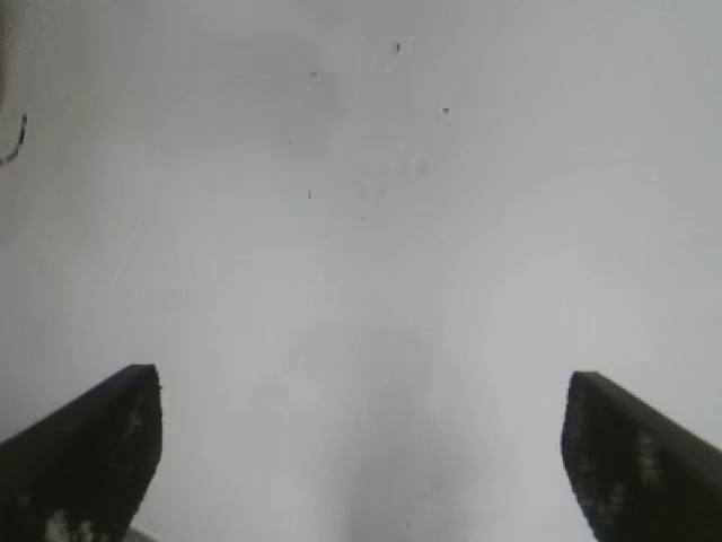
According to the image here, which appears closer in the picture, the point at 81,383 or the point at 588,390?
the point at 588,390

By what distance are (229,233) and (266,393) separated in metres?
0.100

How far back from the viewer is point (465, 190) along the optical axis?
0.327m

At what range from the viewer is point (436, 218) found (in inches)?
13.02

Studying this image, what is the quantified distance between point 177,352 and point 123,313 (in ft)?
0.133

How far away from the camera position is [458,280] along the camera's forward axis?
335 millimetres

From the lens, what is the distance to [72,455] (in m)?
0.087

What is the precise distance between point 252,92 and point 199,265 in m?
0.106

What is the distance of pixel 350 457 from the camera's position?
1.161 feet

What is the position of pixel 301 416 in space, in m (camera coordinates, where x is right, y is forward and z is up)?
(-0.038, 0.353, -0.096)

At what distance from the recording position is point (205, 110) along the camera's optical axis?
333 mm

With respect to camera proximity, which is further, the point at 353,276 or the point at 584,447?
the point at 353,276

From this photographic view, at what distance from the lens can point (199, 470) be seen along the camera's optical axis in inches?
14.28

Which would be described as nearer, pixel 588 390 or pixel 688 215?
pixel 588 390

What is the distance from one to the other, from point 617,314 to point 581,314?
2.0 cm

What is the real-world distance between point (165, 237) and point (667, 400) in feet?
1.005

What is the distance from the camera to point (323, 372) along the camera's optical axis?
348 millimetres

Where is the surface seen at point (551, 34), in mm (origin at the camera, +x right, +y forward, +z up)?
(100, 312, 120)

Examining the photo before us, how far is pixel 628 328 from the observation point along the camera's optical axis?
330 mm

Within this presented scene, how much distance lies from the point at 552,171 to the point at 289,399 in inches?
8.00

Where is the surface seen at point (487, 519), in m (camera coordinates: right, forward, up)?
(0.074, 0.352, -0.158)
